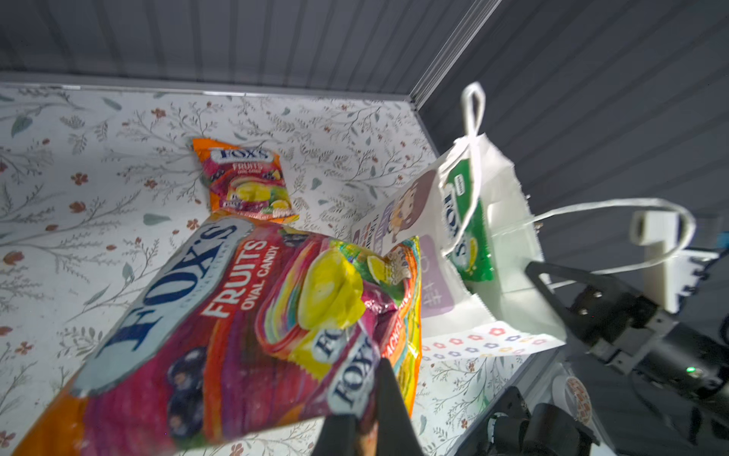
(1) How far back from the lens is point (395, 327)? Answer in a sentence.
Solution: It's about 0.100 m away.
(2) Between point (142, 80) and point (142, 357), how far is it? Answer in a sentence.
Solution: The distance is about 0.527 m.
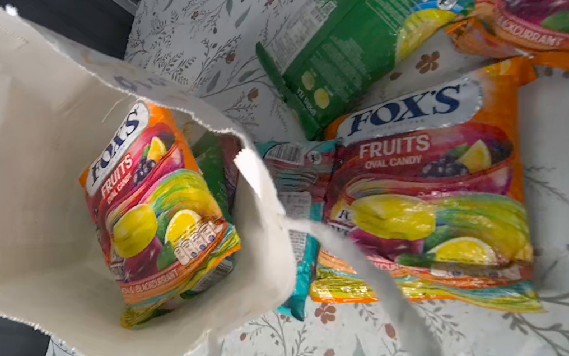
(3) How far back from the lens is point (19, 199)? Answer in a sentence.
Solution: It's about 0.261 m away.
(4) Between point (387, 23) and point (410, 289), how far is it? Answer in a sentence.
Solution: The distance is about 0.188 m.
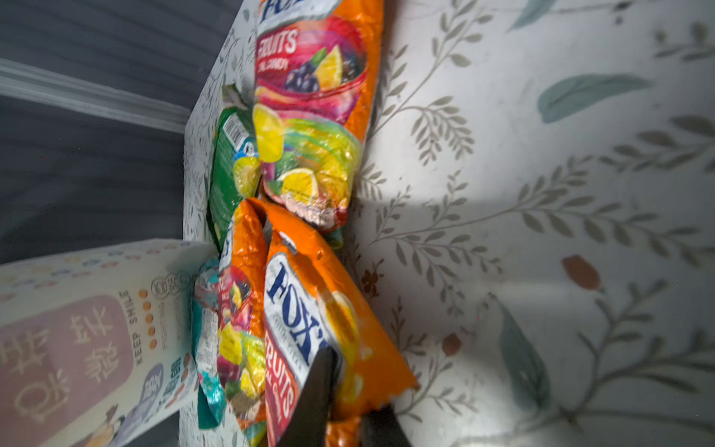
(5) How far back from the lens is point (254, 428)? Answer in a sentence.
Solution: It's about 0.145 m away.
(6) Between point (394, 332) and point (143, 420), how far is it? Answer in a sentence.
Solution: The distance is about 0.274 m.
